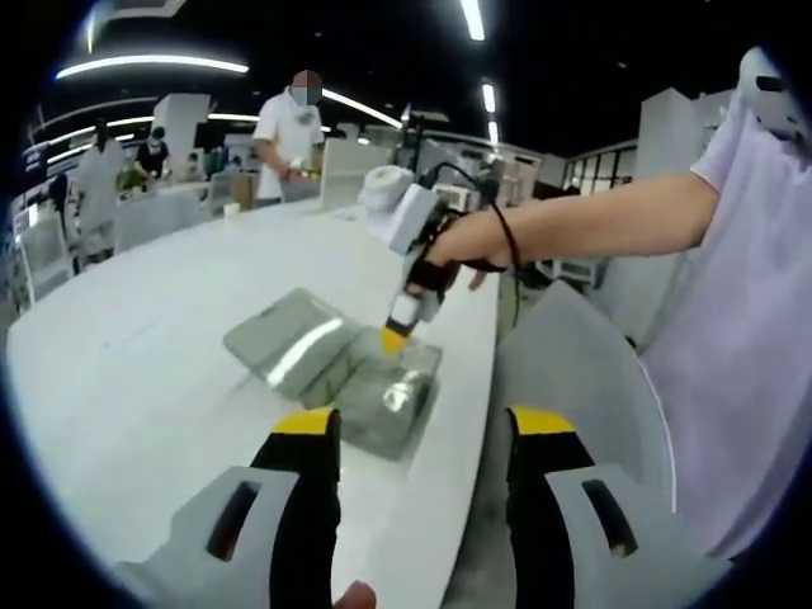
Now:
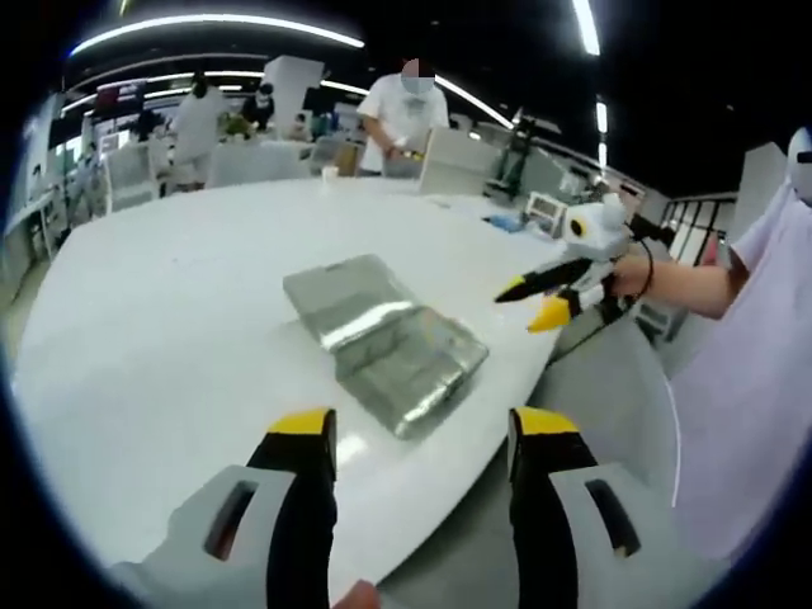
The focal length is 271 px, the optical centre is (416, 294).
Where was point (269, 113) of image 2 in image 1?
[163, 158]
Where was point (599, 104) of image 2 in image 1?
[485, 86]
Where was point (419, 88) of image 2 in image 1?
[307, 102]
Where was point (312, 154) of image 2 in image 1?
[210, 193]
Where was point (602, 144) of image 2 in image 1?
[491, 123]
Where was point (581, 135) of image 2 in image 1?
[470, 118]
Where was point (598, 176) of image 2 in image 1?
[491, 154]
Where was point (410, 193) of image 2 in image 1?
[314, 213]
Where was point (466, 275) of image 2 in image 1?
[391, 283]
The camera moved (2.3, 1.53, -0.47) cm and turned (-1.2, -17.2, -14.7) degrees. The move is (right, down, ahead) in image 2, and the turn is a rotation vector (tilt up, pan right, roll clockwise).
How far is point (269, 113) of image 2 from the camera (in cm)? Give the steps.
Match in image 1: (163, 158)
Lens distortion: too large to triangulate
Depth ≈ 294.7 cm
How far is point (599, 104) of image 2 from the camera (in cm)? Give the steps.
Match in image 1: (485, 86)
Lens distortion: too large to triangulate
Depth ≈ 282.2 cm
